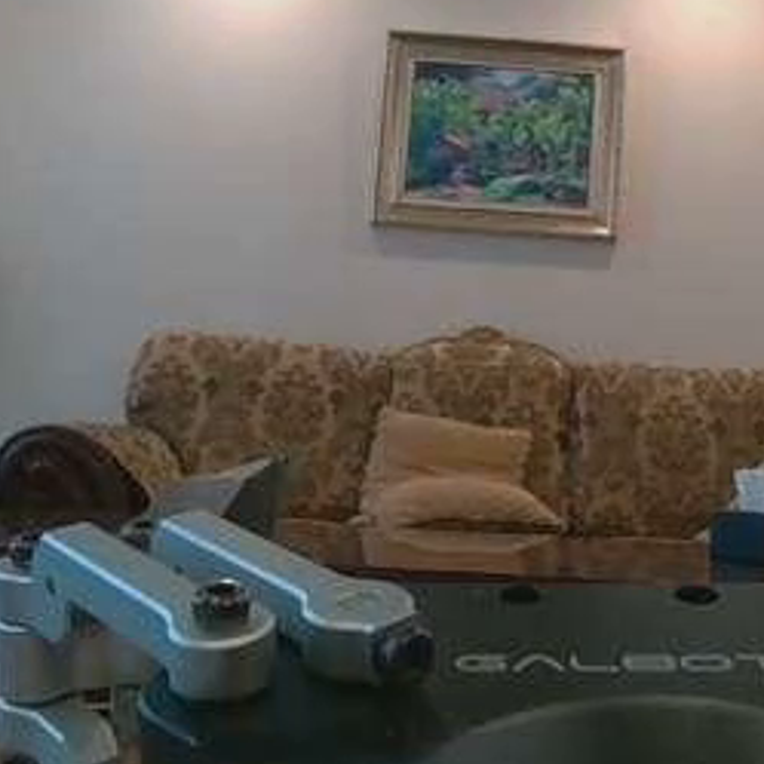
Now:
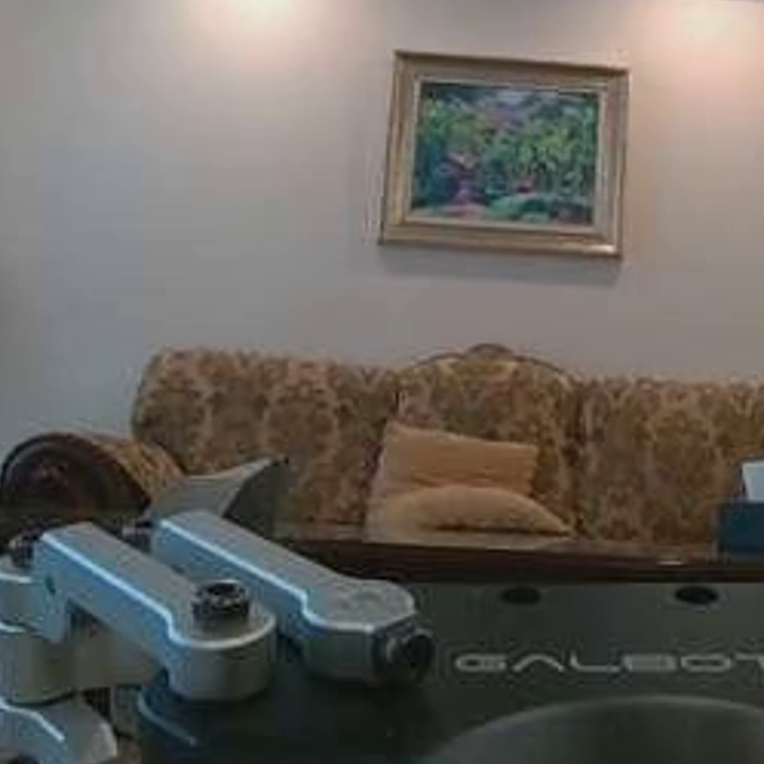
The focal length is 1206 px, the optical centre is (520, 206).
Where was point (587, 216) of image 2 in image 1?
[582, 198]
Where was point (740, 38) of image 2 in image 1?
[739, 18]
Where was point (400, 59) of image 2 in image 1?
[394, 39]
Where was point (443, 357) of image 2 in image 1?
[436, 340]
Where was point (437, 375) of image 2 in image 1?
[430, 360]
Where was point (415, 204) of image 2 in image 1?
[409, 185]
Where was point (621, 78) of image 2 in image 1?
[617, 58]
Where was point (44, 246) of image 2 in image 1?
[36, 228]
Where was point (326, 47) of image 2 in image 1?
[320, 26]
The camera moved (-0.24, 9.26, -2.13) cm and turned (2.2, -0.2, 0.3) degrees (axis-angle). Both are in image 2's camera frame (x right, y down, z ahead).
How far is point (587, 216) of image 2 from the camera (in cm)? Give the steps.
In image 1: (582, 198)
Lens distortion: small
Corrected for the turn = (582, 198) rotated by (-2.2, 0.2, -0.3) degrees = (586, 244)
Disparity in y = 244 - 216 = 28 px
Pixels from centre = 244 - 206 = 38 px
Depth = (focal length * move down - pixels from centre * move ahead) / disparity = (1206 * 9.26 - 38 * (-2.13)) / 28 = (11167.56 - (-80.94)) / 28 = 11248.5 / 28 = 401.7 cm
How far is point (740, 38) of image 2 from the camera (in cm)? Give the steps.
In image 1: (739, 18)
Lens distortion: small
Corrected for the turn = (739, 18) rotated by (-2.2, 0.2, -0.3) degrees = (741, 64)
Disparity in y = 64 - 38 = 26 px
Pixels from centre = 64 - 206 = -142 px
Depth = (focal length * move down - pixels from centre * move ahead) / disparity = (1206 * 9.26 - (-142) * (-2.13)) / 26 = (11167.56 - 302.46) / 26 = 10865.1 / 26 = 417.9 cm
